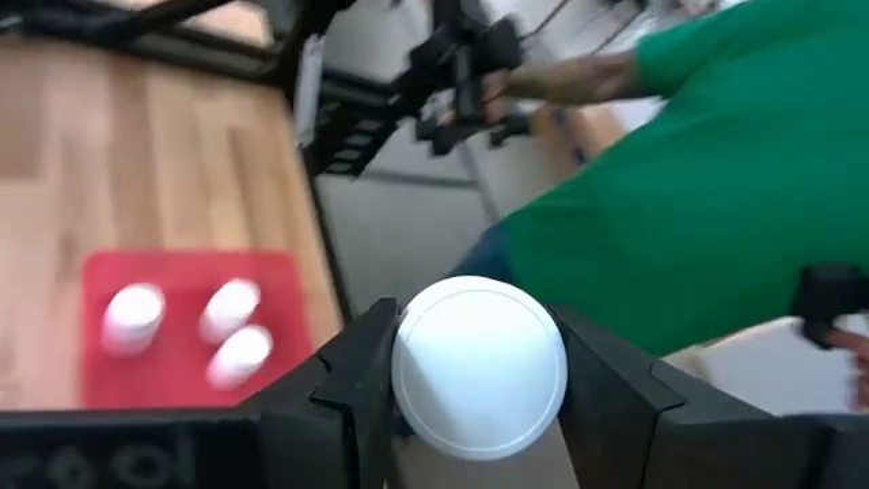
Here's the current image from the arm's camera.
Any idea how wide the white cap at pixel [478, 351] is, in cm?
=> 3.5 cm.
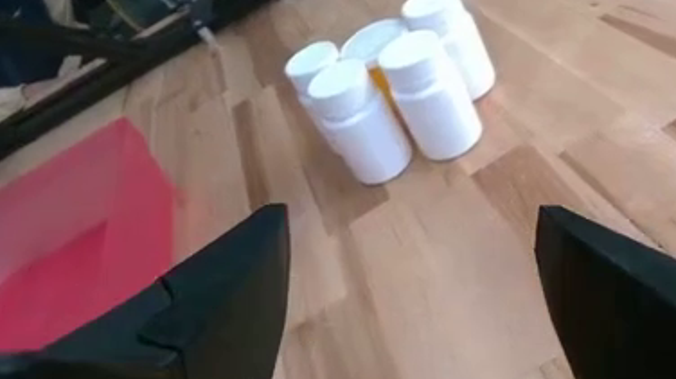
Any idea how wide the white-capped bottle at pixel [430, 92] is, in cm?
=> 3.7 cm.
